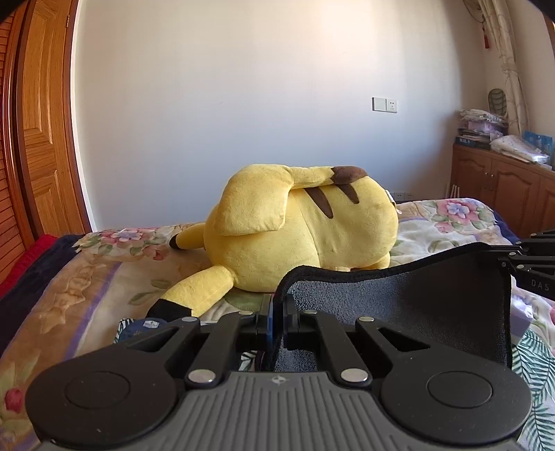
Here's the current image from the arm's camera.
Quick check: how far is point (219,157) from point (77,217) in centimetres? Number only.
95

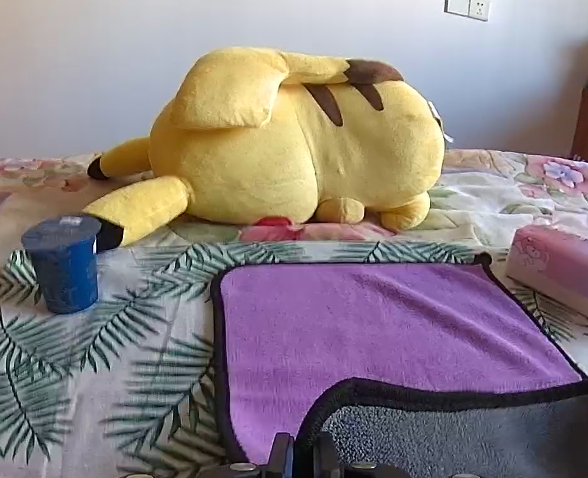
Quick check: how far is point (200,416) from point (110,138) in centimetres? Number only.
143

